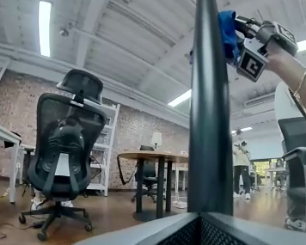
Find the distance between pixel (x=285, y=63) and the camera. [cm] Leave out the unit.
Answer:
15.8
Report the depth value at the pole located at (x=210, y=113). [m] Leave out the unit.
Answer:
0.134
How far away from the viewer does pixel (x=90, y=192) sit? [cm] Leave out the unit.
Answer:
248.4
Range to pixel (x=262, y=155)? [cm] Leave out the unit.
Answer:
395.1
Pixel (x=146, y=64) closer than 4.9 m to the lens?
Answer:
yes
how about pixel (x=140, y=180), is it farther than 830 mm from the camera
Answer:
yes
